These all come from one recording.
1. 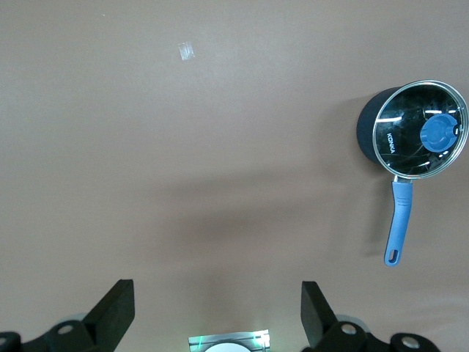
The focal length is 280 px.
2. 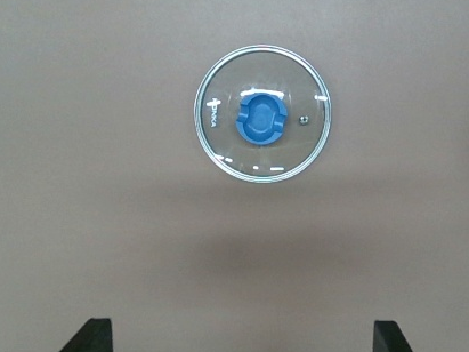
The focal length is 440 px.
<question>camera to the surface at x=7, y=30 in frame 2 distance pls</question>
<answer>Approximately 56.6 cm</answer>
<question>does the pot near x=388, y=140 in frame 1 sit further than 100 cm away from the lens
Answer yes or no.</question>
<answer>No</answer>
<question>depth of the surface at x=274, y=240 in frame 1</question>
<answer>Approximately 62.7 cm</answer>
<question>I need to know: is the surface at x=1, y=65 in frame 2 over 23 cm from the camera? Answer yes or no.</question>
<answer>Yes</answer>
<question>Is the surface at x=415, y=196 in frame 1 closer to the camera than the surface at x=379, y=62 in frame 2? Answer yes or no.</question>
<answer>No</answer>
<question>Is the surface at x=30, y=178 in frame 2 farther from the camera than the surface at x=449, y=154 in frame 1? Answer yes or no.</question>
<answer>Yes</answer>
